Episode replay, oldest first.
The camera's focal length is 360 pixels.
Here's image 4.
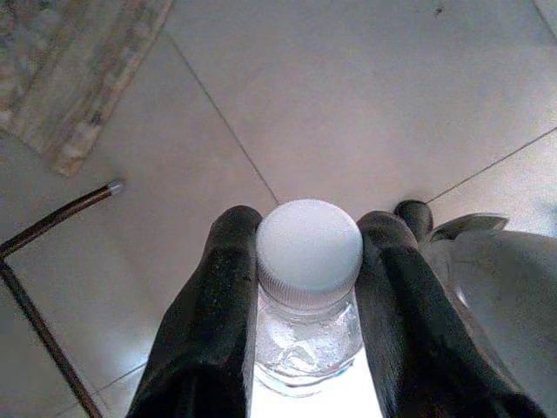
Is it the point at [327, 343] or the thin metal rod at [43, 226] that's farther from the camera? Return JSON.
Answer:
{"result": "thin metal rod at [43, 226]"}
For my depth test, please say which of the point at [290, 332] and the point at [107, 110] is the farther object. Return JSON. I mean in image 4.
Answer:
{"result": "point at [107, 110]"}
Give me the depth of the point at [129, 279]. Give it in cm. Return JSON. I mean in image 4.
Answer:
{"result_cm": 73.5}
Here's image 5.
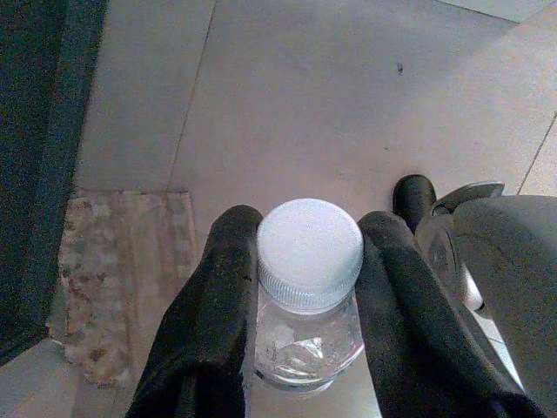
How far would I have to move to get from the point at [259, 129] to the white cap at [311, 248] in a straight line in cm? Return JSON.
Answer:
{"result_cm": 56.4}
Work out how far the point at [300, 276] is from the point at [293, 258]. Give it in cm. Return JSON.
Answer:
{"result_cm": 0.5}
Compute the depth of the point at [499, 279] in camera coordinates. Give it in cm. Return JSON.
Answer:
{"result_cm": 20.2}
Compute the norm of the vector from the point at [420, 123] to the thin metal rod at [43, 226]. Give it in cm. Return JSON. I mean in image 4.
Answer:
{"result_cm": 68.6}
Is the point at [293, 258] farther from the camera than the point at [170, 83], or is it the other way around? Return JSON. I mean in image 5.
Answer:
{"result": "point at [170, 83]"}
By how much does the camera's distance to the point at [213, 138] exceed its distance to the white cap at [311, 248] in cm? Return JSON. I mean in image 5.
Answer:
{"result_cm": 55.7}
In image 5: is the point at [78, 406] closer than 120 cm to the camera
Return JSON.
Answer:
{"result": true}
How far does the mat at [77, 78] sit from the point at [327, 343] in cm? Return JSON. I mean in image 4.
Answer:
{"result_cm": 73.6}
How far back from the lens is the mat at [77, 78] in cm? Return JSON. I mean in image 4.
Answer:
{"result_cm": 65.3}
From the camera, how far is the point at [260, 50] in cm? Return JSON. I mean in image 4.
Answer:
{"result_cm": 60.2}
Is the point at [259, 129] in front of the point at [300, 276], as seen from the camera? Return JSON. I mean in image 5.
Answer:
{"result": false}
